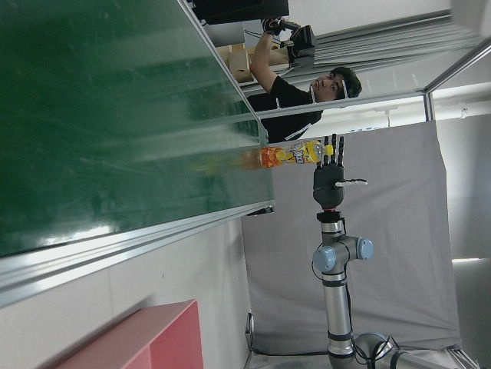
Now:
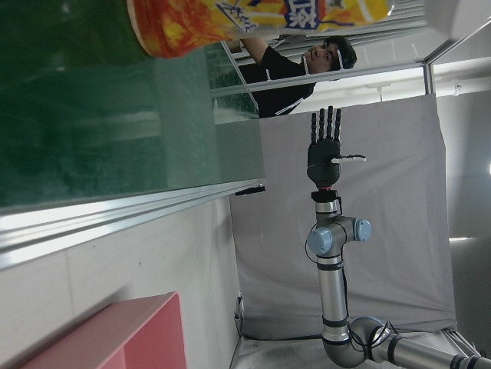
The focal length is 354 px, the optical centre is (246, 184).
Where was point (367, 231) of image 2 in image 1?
[370, 250]
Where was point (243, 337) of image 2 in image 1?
[253, 352]
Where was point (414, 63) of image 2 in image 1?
[415, 92]
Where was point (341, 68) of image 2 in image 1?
[346, 97]
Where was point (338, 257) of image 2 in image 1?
[342, 274]
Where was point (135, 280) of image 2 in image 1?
[159, 290]
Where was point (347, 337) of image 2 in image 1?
[351, 351]
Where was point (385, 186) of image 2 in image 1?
[389, 207]
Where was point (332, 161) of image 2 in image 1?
[336, 184]
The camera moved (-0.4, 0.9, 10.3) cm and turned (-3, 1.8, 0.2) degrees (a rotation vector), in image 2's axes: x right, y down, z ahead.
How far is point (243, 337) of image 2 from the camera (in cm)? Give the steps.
In image 1: (253, 352)
Lens distortion: small
Without the rotation = (253, 352) rotated by (3, -1.8, -0.2) degrees = (242, 330)
Disparity in y = 330 − 337 = -7 px, too small to triangulate
Depth by eye ≈ 154.6 cm
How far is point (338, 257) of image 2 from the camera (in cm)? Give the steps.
In image 1: (342, 274)
Lens distortion: small
Without the rotation = (342, 274) rotated by (3, -1.8, -0.2) degrees = (329, 254)
Disparity in x = 329 − 338 = -9 px, too small to triangulate
Depth by eye ≈ 109.7 cm
